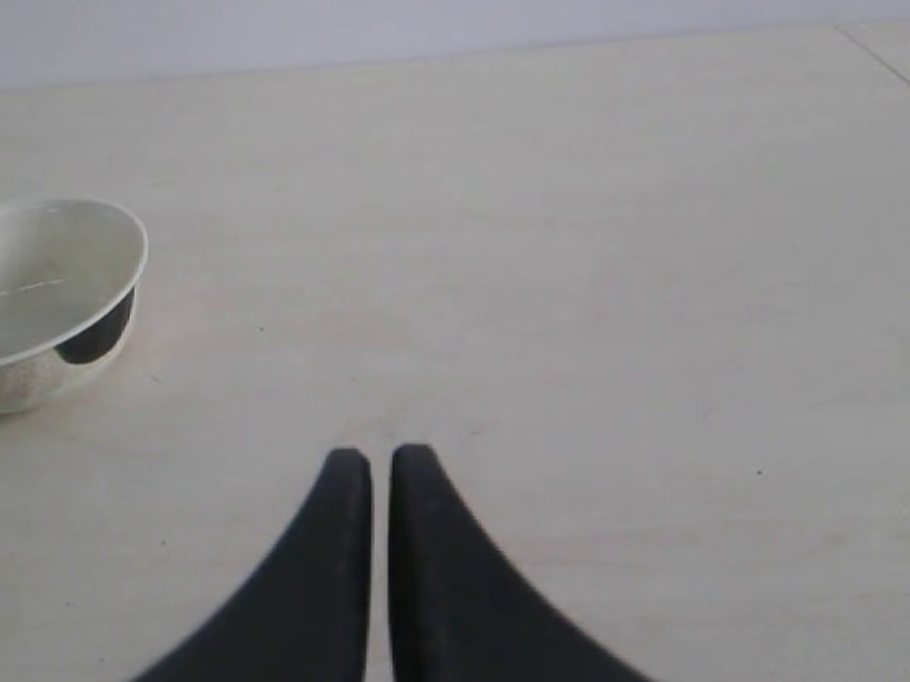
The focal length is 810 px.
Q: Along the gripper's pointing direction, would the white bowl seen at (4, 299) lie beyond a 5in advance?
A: yep
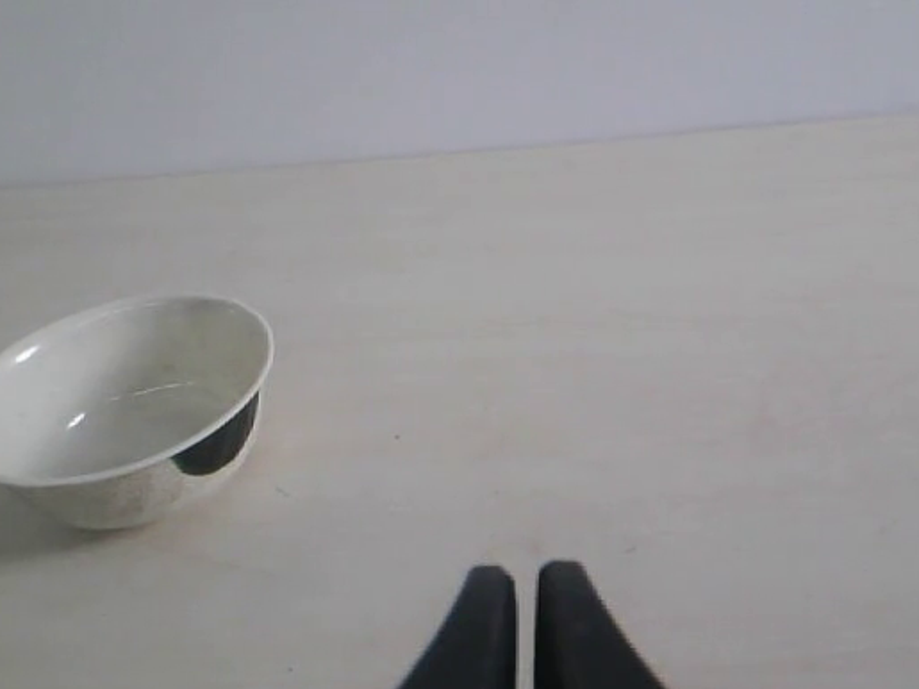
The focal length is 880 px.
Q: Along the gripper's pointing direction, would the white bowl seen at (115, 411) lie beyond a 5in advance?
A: yep
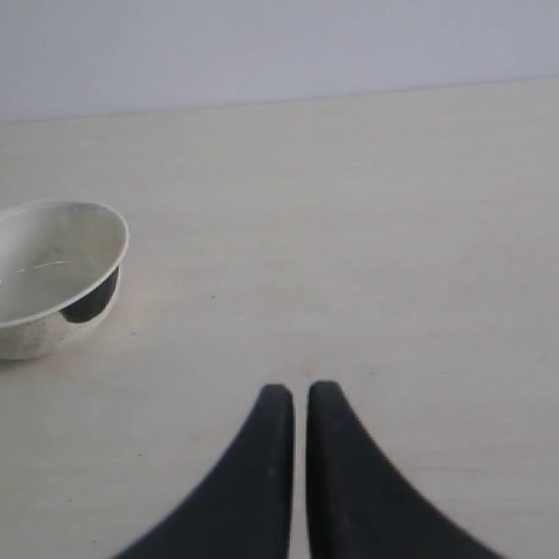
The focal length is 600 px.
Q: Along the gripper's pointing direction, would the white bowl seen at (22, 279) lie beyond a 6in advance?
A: yep
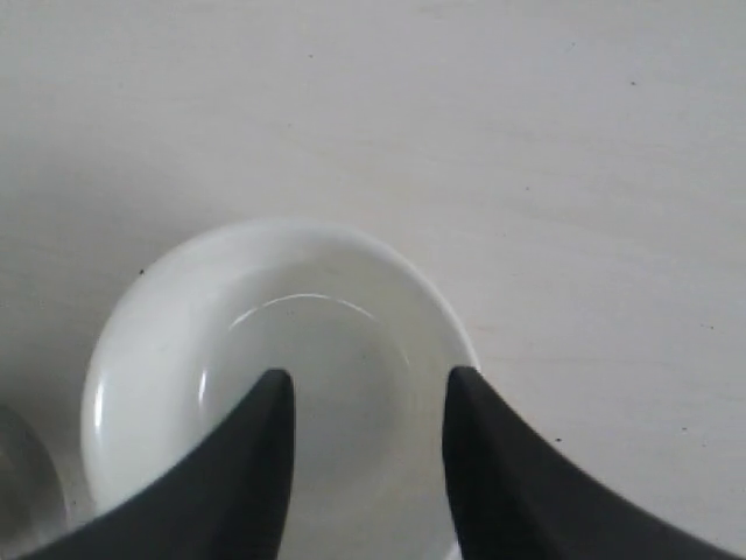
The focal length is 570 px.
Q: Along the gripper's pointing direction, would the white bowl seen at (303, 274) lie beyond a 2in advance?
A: yep
